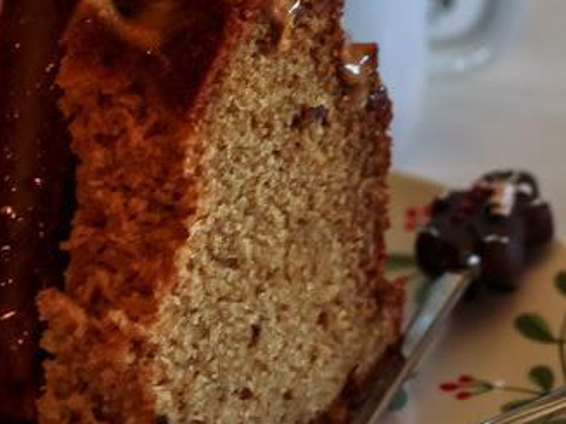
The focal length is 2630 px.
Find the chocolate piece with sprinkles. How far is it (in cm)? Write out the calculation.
Location: (487, 227)
Opposite edges: (416, 255), (547, 205)
Apparent size = √((547 − 416)² + (255 − 205)²) = 140 px
Real size ≈ 2.8 cm
Depth = focal length × real size / apparent size = 2630 × 2.8 / 140 = 52.6 cm
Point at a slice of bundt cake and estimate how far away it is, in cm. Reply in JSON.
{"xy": [210, 236], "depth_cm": 44.6}
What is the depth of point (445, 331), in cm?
51.7
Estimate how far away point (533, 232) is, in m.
0.528
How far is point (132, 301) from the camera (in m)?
0.442
